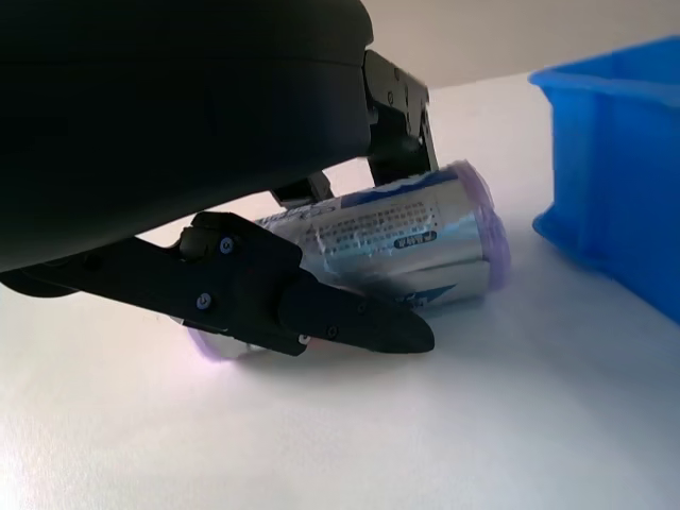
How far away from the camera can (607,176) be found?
143mm

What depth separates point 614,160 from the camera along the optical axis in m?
0.137

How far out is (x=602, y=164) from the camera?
14.2 cm

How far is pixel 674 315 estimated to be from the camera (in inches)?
5.51

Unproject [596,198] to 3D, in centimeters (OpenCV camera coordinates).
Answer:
(9.4, -1.9, 15.1)

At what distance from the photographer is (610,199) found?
0.146 metres

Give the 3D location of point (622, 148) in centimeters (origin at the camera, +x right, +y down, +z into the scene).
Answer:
(9.1, -3.3, 13.3)

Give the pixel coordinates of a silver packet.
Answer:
(409,228)

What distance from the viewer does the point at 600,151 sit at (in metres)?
0.140

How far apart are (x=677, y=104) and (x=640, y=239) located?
0.051 metres

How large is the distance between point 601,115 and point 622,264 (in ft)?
0.187

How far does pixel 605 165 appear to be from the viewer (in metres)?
0.141

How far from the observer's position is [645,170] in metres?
0.128
